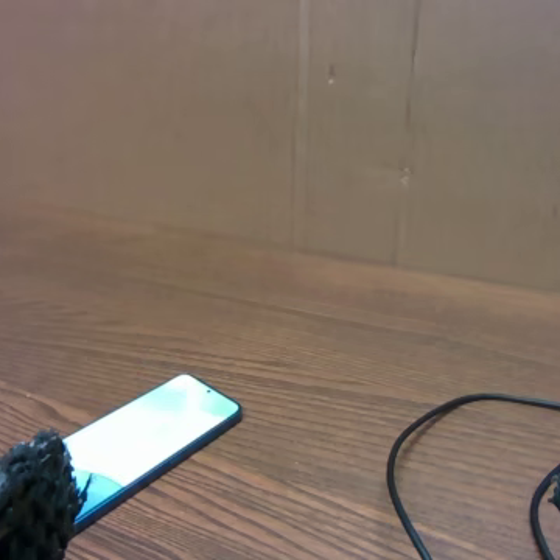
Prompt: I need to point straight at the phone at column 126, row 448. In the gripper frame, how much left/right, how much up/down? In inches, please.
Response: 5.6 in left, then 7.0 in down

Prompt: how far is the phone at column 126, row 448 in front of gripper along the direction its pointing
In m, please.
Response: 0.191 m

